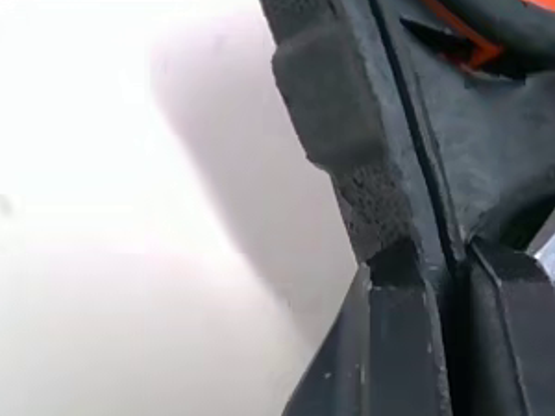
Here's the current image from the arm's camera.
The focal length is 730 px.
Q: what is distance of the spot at pixel x=433, y=174 to the camera
In centimetres, please. Just the number.
A: 9.2
Q: what is distance of the spot at pixel x=400, y=278 to the camera
In centimetres, please. Just the number.
A: 8.5
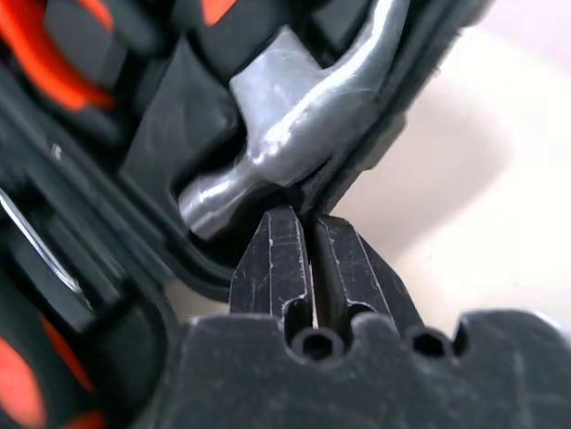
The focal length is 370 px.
Q: what is distance of the spot at pixel x=326, y=212 to the camera
In centimetres, please. Just the number.
A: 10.4
Q: what is distance of the spot at pixel x=77, y=158 to the camera
In centimetres, please. Just the number.
A: 13.2
